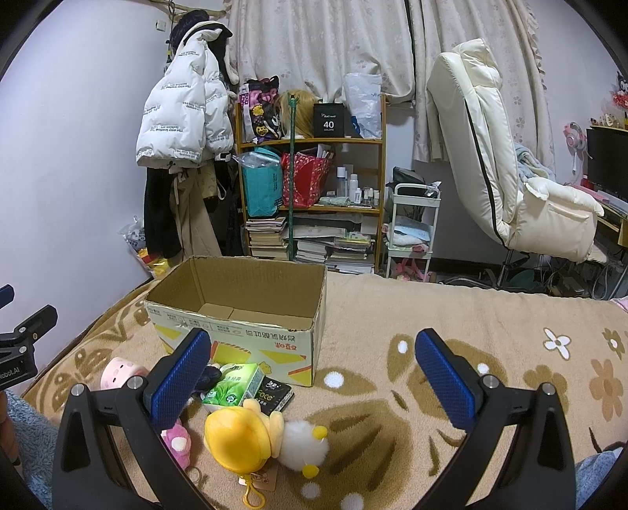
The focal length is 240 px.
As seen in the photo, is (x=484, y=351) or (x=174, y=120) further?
(x=174, y=120)

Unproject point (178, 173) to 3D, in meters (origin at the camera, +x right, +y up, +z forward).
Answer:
(-0.640, 0.416, 0.970)

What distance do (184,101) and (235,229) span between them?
28.98 inches

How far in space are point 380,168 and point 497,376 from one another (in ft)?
3.103

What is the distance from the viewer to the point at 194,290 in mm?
410

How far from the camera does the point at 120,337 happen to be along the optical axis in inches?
14.26

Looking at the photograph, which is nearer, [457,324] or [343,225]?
[457,324]

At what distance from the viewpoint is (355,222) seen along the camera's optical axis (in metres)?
1.186

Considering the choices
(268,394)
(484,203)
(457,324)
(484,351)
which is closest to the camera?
(268,394)

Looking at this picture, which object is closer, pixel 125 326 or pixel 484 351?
pixel 484 351

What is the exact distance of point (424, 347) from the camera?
9.2 cm

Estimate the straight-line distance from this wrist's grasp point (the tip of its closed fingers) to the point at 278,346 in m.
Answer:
0.150

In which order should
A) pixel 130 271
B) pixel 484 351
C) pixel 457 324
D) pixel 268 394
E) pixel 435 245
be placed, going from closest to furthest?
pixel 268 394 → pixel 484 351 → pixel 457 324 → pixel 130 271 → pixel 435 245

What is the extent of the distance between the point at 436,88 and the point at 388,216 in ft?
2.224

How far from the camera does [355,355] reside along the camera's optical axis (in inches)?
13.71

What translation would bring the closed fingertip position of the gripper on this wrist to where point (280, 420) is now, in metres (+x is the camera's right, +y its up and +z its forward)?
(-0.032, -0.115, 0.064)

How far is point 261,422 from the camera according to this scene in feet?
0.628

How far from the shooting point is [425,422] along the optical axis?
230mm

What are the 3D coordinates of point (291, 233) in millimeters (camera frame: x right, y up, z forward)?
(-99, 125, 1096)

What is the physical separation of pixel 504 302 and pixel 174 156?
113.0cm

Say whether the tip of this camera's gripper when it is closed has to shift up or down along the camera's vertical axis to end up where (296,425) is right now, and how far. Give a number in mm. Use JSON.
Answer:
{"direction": "down", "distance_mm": 142}

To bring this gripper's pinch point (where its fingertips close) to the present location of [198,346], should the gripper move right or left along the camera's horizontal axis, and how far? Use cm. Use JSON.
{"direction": "left", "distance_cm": 4.9}

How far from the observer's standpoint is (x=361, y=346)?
365mm

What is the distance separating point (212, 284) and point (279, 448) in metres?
0.311

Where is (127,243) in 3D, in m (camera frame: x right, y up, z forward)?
(-1.002, 0.093, 1.028)

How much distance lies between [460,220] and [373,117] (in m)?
0.797

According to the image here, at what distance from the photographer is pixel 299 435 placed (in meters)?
0.206
